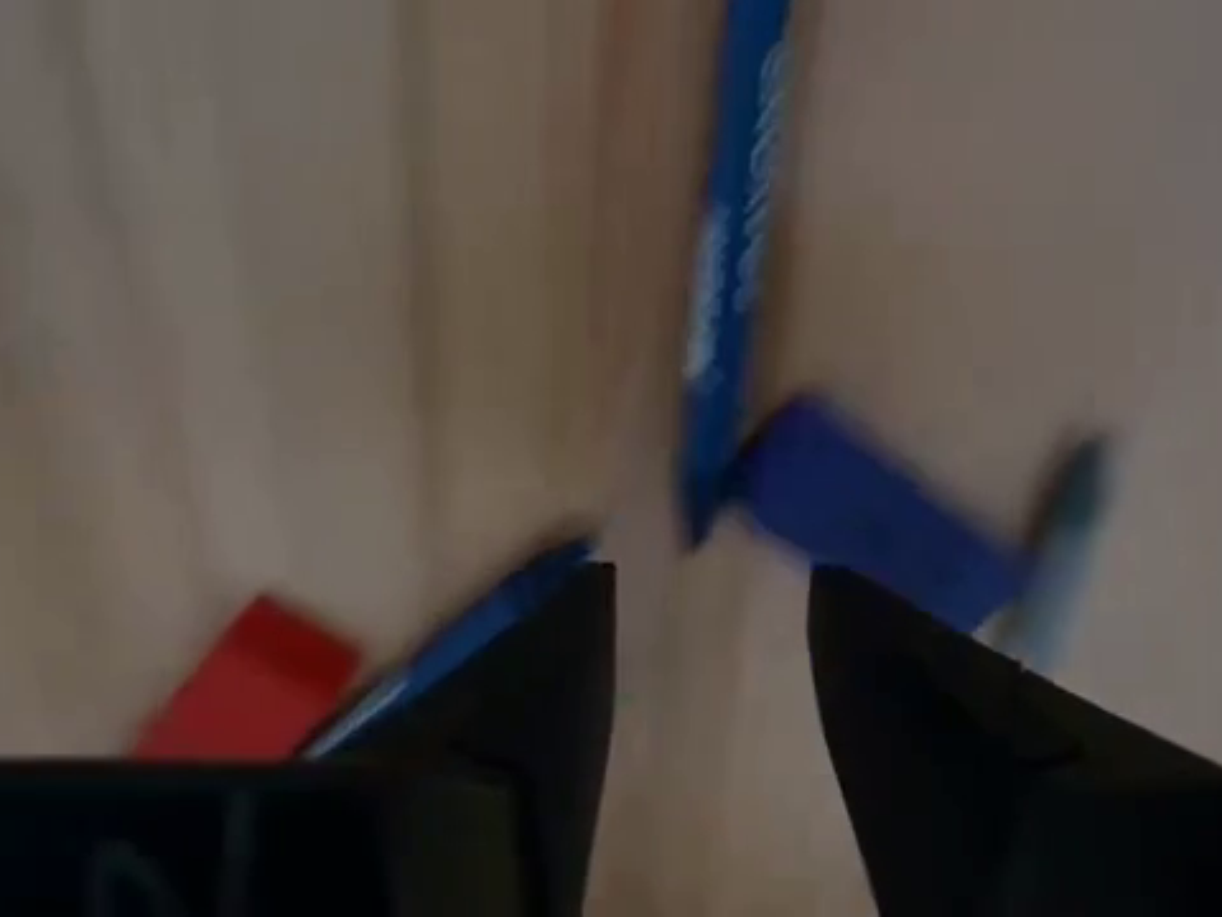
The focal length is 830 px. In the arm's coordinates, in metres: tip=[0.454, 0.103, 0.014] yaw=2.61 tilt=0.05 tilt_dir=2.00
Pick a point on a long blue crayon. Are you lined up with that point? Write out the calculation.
Long blue crayon: at (739, 255)
Spot straight below the gripper: (711, 537)
Error right in the picture ≈ 0.002 m
Error up in the picture ≈ 0.044 m
Picture right, in the arm's axes = (cos(yaw), sin(yaw)) = (cos(2.61), sin(2.61)) = (-0.862, 0.507)
Picture up, in the arm's axes = (-sin(yaw), cos(yaw)) = (-0.507, -0.862)
Move = error right × picture right + error up × picture up = 0.002 × (-0.862, 0.507) + 0.044 × (-0.507, -0.862) = (-0.024, -0.037) m
Goal = tip + move = (0.454, 0.103) + (-0.024, -0.037) = (0.430, 0.066) m
Length of the move = √((-0.024)² + (-0.037)²) = 0.044 m
Lined up (within 0.02 m)? 0.044 ≥ 0.02, so no
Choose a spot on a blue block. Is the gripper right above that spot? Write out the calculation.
Blue block: at (877, 510)
Spot straight below the gripper: (711, 537)
Error right in the picture ≈ 0.025 m
Error up in the picture ≈ 0.005 m
Picture right, in the arm's axes = (cos(yaw), sin(yaw)) = (cos(2.61), sin(2.61)) = (-0.862, 0.507)
Picture up, in the arm's axes = (-sin(yaw), cos(yaw)) = (-0.507, -0.862)
Move = error right × picture right + error up × picture up = 0.025 × (-0.862, 0.507) + 0.005 × (-0.507, -0.862) = (-0.024, 0.008) m
Goal = tip + move = (0.454, 0.103) + (-0.024, 0.008) = (0.430, 0.111) m
Length of the move = √((-0.024)² + 0.008²) = 0.025 m
Lined up (within 0.02 m)? 0.025 ≥ 0.02, so no
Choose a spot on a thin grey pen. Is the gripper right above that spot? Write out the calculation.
Thin grey pen: at (1057, 551)
Spot straight below the gripper: (711, 537)
Error right in the picture ≈ 0.059 m
Error up in the picture ≈ -0.006 m
Picture right, in the arm's axes = (cos(yaw), sin(yaw)) = (cos(2.61), sin(2.61)) = (-0.862, 0.507)
Picture up, in the arm's axes = (-sin(yaw), cos(yaw)) = (-0.507, -0.862)
Move = error right × picture right + error up × picture up = 0.059 × (-0.862, 0.507) + (-0.006) × (-0.507, -0.862) = (-0.048, 0.035) m
Goal = tip + move = (0.454, 0.103) + (-0.048, 0.035) = (0.406, 0.138) m
Length of the move = √((-0.048)² + 0.035²) = 0.059 m
Lined up (within 0.02 m)? 0.059 ≥ 0.02, so no
